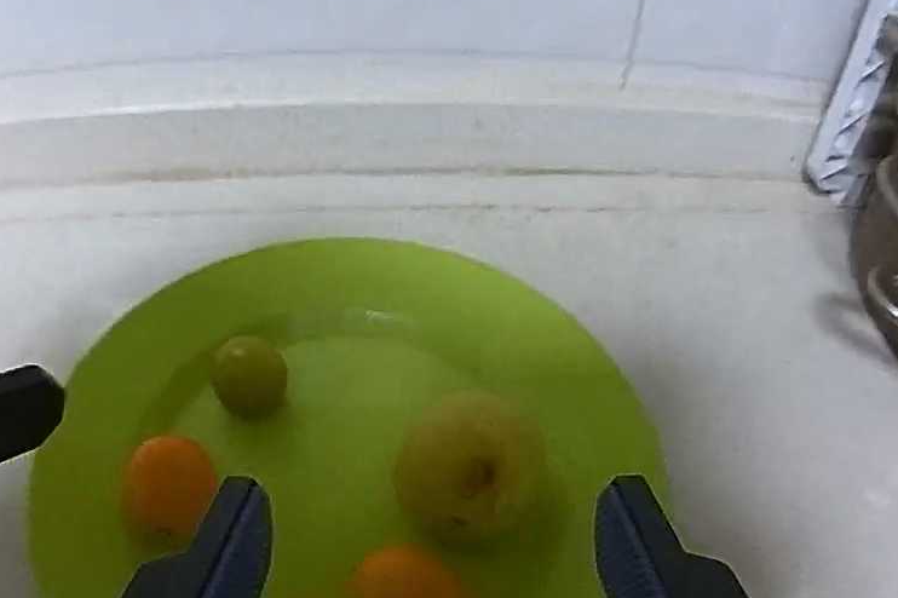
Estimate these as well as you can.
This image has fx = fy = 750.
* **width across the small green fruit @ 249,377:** 29 millimetres
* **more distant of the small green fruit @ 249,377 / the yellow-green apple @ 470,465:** The small green fruit
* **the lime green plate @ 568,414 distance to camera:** 269 millimetres
